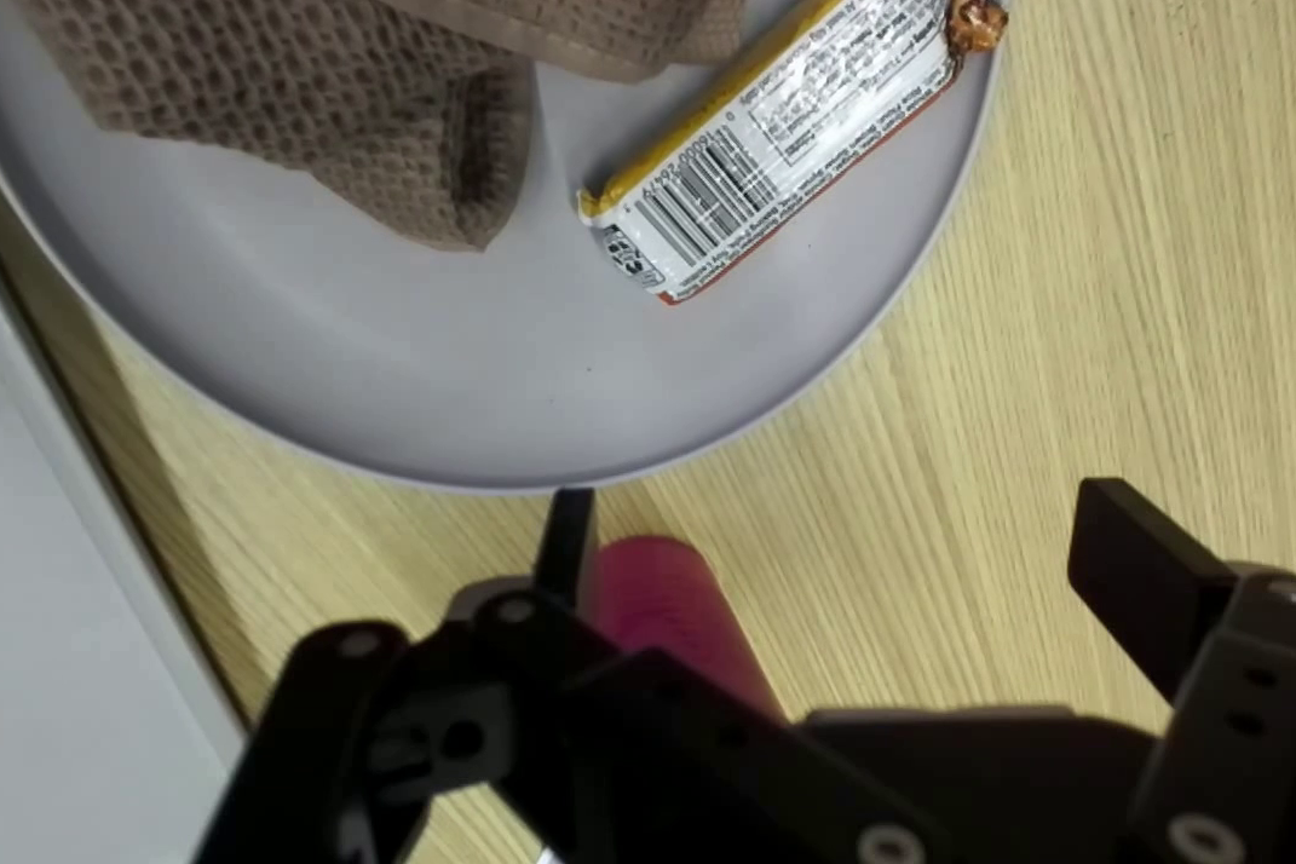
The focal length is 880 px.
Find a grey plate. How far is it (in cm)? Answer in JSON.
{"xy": [612, 392], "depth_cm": 29.1}
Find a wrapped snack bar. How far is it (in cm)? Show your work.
Position in the image: (783, 138)
Edge pixels: (736, 64), (835, 182)
Span in pixels = sqrt((835 - 736)**2 + (182 - 64)**2) = 154 px
Actual span ~ 4.1 cm
Distance from the camera = focal length * actual span / span in pixels = 880 * 4.1 / 154 = 23.4 cm
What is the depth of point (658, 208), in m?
0.237
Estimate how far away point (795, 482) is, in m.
0.328
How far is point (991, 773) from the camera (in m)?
0.085
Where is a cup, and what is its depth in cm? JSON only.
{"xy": [674, 610], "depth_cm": 29.0}
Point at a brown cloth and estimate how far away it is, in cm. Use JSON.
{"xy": [396, 125], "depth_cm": 21.2}
